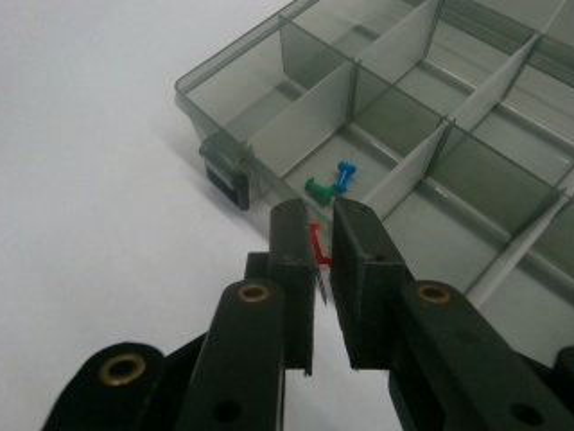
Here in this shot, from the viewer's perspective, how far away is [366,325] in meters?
0.08

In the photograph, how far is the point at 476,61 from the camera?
0.706ft

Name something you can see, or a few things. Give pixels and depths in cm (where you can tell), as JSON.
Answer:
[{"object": "green pushpin", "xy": [316, 191], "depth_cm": 17.8}, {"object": "blue pushpin", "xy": [347, 175], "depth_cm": 18.2}, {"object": "smoky compartment box", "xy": [479, 135]}, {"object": "red pushpin", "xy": [316, 245]}]

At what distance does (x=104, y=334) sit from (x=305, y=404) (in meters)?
0.09

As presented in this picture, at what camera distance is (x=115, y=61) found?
0.774ft

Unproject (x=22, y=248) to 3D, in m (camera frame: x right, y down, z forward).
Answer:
(-0.126, 0.016, 0.184)

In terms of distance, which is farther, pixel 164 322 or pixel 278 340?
pixel 164 322

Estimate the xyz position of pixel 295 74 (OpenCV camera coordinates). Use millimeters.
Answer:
(4, -76, 210)

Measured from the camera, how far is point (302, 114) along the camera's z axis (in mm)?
164

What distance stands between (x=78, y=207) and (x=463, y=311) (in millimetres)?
184

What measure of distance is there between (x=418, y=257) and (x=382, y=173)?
4.4cm

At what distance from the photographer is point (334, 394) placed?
0.483 feet

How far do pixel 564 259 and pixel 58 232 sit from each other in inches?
8.77

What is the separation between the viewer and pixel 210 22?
0.25 metres

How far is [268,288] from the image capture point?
2.90 inches

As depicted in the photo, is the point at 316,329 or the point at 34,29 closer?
the point at 316,329

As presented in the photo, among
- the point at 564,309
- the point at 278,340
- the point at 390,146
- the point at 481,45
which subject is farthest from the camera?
the point at 481,45

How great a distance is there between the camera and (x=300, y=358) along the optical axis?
0.08 m
